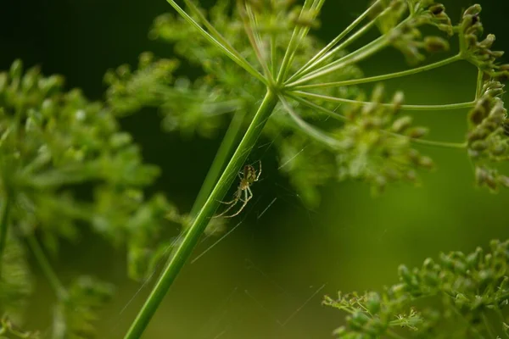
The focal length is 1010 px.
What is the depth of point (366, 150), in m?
0.177
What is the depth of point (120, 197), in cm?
27.5
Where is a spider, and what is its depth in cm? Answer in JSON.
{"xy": [243, 188], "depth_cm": 23.2}
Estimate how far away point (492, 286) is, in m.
0.186
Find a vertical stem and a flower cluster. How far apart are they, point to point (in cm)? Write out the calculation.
Vertical stem: at (219, 161), depth ≈ 28.6 cm
Flower cluster: at (489, 136), depth ≈ 18.4 cm
Gap in the image plane ≈ 5.3 cm
Depth gap = 28.6 - 18.4 = 10.2 cm
Straight-line distance = √(gap in the image plane² + depth gap²) = √(5.3² + 10.2²) = 11.5 cm
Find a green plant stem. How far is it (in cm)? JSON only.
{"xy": [385, 104], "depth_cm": 19.1}
